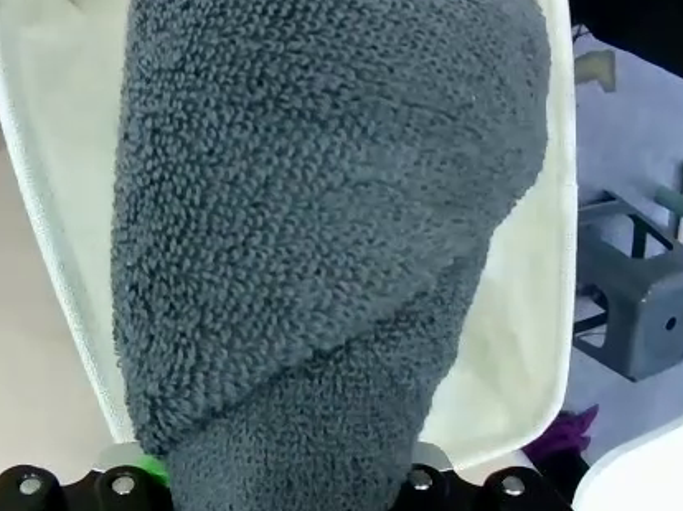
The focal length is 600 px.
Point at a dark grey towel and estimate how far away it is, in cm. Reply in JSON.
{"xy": [339, 63], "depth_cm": 7.5}
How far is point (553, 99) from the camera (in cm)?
24.4
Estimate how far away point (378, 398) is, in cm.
9.1
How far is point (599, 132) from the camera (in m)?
1.418
